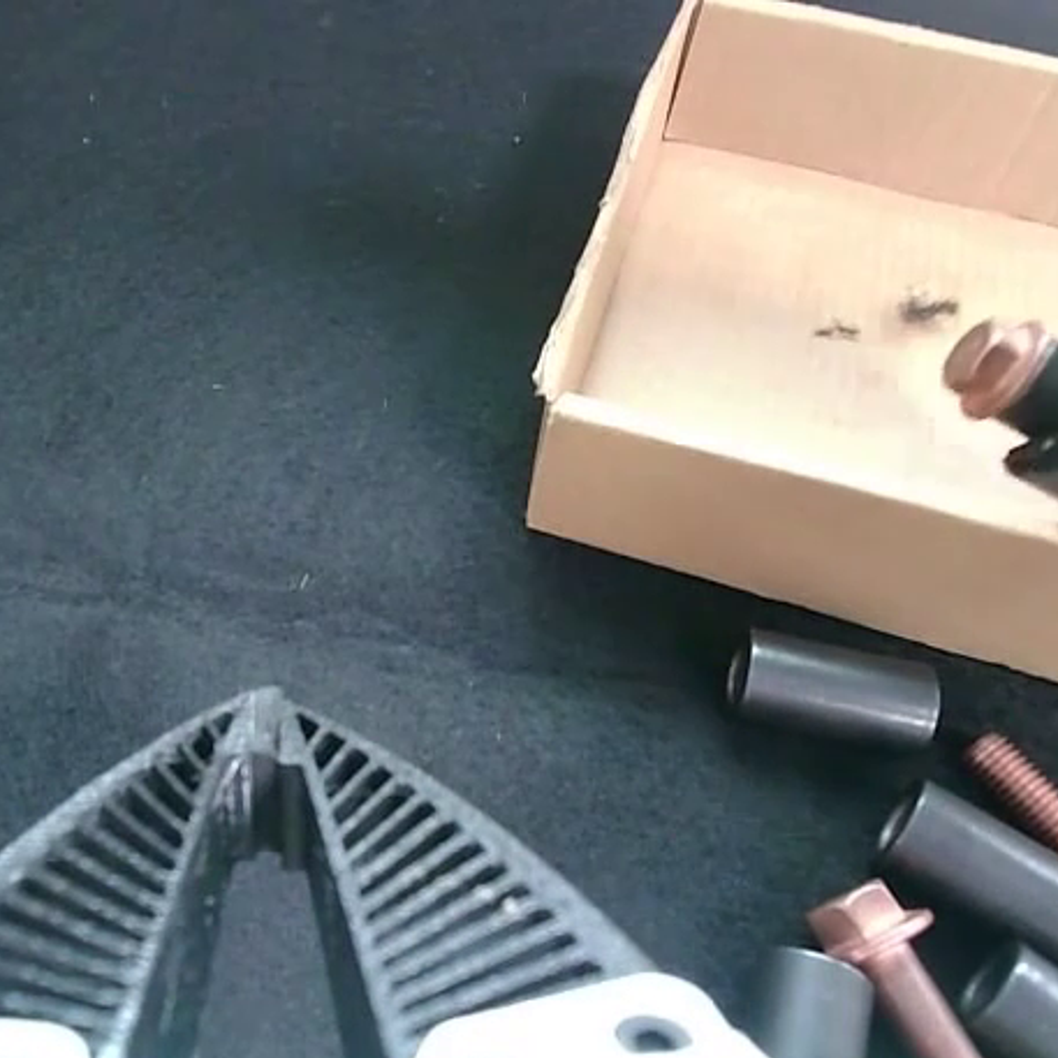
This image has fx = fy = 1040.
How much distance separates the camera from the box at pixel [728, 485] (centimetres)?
19 cm.

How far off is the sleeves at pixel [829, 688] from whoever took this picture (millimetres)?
190 mm.

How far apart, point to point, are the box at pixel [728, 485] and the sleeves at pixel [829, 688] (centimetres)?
4 cm.

